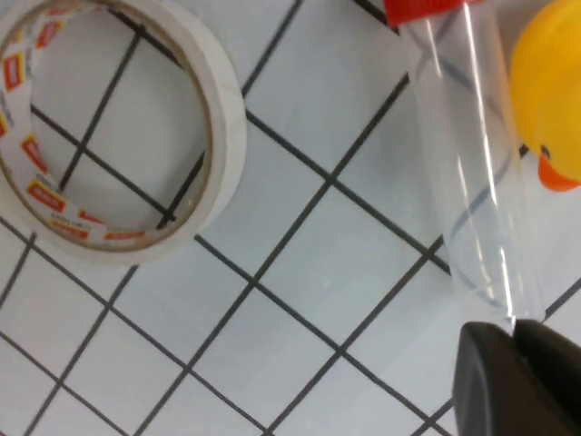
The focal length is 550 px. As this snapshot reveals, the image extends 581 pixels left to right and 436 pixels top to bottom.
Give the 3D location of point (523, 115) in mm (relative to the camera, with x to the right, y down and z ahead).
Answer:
(61, -29, 148)

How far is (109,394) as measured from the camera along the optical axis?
235 mm

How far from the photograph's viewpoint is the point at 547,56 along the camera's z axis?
13.7 centimetres

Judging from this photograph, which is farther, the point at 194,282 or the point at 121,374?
the point at 121,374

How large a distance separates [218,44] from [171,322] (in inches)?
4.17

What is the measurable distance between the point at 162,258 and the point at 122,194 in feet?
0.093

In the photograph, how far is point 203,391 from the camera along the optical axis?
220 mm

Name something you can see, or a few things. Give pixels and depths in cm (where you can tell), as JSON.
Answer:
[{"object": "yellow rubber duck", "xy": [554, 101], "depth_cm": 13.5}, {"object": "red cap", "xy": [419, 8]}]

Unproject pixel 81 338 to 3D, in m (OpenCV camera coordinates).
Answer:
(-0.088, 0.048, 0.232)

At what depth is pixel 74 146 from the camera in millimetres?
208

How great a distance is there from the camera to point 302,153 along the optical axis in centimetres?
18.4

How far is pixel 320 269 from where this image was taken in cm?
19.2

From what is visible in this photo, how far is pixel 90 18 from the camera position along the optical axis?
193 millimetres

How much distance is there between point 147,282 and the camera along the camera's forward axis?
8.45 inches

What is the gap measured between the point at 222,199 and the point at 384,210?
2.11 inches

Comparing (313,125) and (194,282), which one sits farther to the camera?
(194,282)

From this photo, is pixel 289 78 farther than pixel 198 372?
No

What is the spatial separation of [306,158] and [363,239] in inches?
1.31
